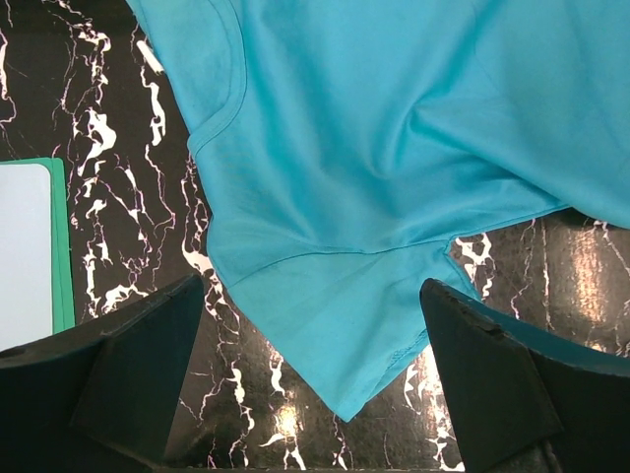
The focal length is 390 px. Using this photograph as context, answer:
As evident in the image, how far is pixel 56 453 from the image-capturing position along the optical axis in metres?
0.071

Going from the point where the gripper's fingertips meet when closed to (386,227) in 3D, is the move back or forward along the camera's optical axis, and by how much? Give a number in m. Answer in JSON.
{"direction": "forward", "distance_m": 0.122}

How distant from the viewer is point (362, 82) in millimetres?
292

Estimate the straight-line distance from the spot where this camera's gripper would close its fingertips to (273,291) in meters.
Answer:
0.161

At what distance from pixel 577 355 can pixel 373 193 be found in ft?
0.680

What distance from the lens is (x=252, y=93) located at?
295mm

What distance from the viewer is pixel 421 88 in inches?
11.14

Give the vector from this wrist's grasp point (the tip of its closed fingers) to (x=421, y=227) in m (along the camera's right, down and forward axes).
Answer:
(0.078, -0.029, 0.130)

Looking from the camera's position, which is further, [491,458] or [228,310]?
[228,310]

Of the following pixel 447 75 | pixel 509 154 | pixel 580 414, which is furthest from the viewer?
pixel 447 75

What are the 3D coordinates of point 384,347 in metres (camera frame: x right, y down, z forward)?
(0.051, 0.081, 0.289)

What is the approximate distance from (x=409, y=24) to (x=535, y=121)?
0.386 ft

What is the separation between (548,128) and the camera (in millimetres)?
273

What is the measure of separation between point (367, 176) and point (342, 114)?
0.170 ft

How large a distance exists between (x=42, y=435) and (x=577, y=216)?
0.325m

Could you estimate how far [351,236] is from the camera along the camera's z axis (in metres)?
0.275

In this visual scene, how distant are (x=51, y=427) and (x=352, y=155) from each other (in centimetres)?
25.5

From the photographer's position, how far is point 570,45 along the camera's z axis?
0.900ft

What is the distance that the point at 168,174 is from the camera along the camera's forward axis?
1.046ft

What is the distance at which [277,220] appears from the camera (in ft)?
0.924

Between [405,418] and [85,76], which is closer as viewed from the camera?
[405,418]

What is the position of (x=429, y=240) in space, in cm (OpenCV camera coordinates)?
(8.3, 0.1, 28.2)

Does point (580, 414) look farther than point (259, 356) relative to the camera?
No

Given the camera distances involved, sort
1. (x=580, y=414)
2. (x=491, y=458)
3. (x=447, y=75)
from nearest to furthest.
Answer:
(x=580, y=414) < (x=491, y=458) < (x=447, y=75)

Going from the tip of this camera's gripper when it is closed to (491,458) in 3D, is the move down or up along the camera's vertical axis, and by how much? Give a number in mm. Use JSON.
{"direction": "down", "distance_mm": 33}

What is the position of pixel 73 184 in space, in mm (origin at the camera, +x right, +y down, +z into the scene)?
(-211, -48, 330)

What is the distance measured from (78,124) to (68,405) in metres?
0.330
